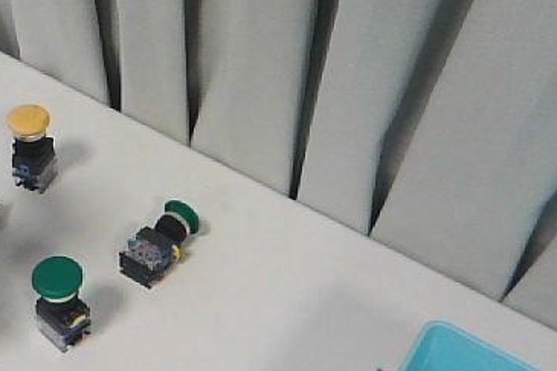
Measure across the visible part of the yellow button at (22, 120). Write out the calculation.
True size: about 3.7 cm
Edge pixels: (6, 120), (49, 120)
Size in pixels = 49 - 6 = 43 px
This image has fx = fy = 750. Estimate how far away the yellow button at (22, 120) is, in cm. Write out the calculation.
Distance = focal length * true size / size in pixels = 750 * 3.7 / 43 = 64.5 cm
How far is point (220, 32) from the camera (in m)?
0.648
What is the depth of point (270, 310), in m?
0.640
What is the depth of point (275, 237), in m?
0.694
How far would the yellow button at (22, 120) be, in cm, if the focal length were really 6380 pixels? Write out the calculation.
Distance = focal length * true size / size in pixels = 6380 * 3.7 / 43 = 549.0 cm
